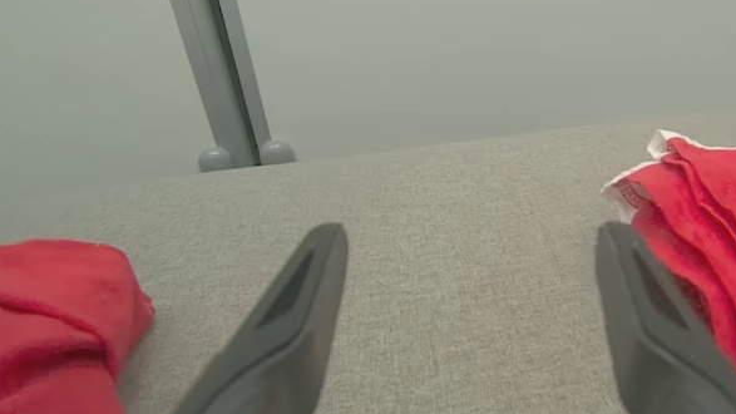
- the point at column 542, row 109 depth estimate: 74.4 centimeters
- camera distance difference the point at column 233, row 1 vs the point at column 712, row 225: 45.9 centimeters
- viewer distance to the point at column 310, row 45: 70.9 centimeters
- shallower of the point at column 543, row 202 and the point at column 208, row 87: The point at column 543, row 202
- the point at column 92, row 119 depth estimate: 75.9 centimeters
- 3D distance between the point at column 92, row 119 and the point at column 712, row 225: 70.6 centimeters
